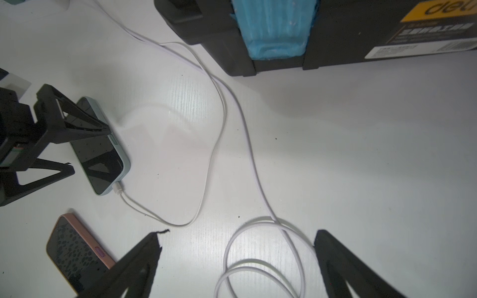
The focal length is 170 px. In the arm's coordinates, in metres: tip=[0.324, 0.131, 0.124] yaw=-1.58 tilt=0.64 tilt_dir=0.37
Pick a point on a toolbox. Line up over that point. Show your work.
Toolbox: pixel (335, 38)
Where the gripper would land: (261, 204)
Offset right in the picture ≈ 0.071 m
Offset up in the picture ≈ 0.139 m
Picture right, in the arm's axes = (cos(yaw), sin(yaw)) = (cos(-1.58), sin(-1.58)) = (-0.009, -1.000)
Picture up, in the arm's axes = (-sin(yaw), cos(yaw)) = (1.000, -0.009)
Move = offset right × picture right + offset up × picture up = 0.071 × (-0.009, -1.000) + 0.139 × (1.000, -0.009) = (0.138, -0.072) m
Target = tip + move = (0.324, 0.131) + (0.138, -0.072) = (0.462, 0.059) m
Length of the move = √(0.138² + (-0.072)²) = 0.156 m
Already lined up (within 0.02 m)? 0.156 ≥ 0.02, so no
